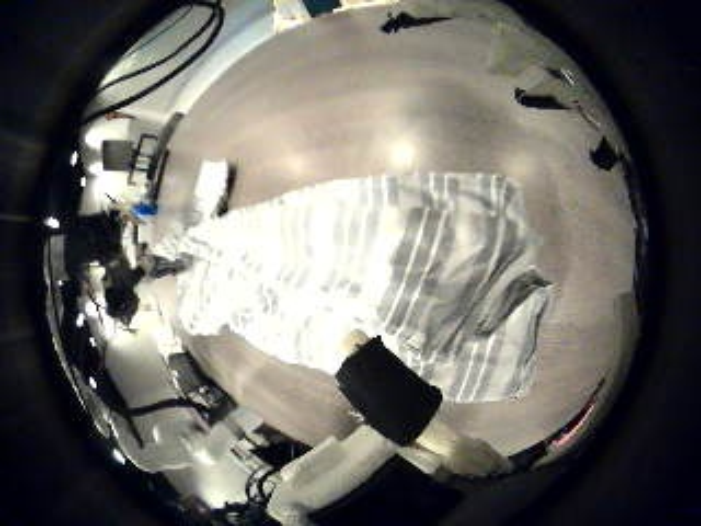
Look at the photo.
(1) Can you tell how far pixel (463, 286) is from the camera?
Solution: 10.7 centimetres
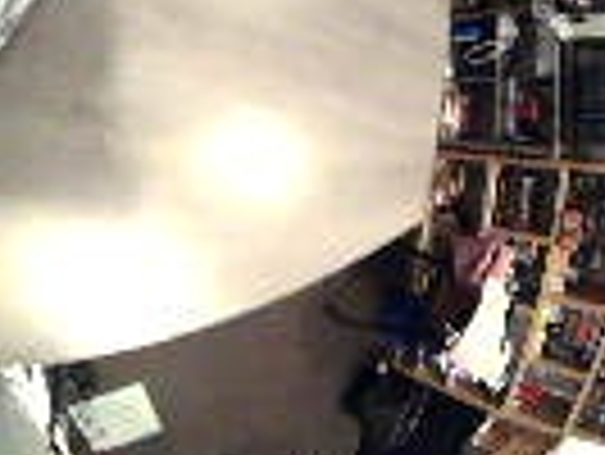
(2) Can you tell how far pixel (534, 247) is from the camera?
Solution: 171.9 centimetres
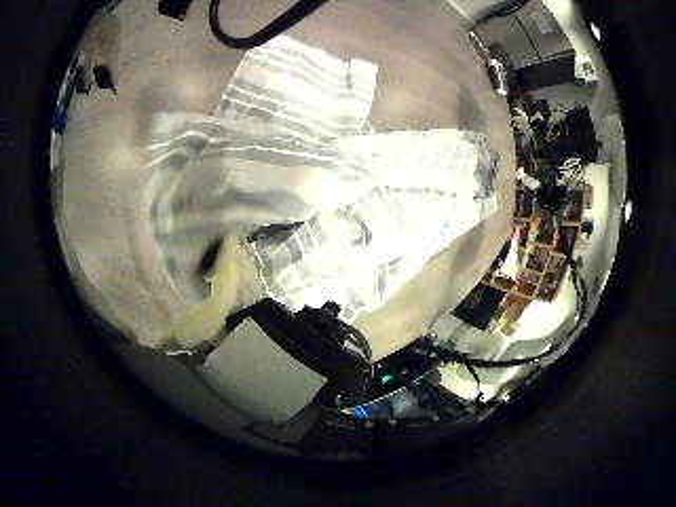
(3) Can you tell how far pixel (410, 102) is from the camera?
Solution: 23.2 centimetres
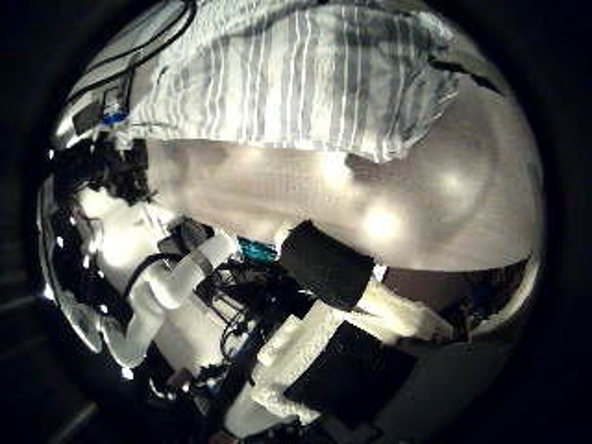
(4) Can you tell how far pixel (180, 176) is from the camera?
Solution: 32.1 centimetres
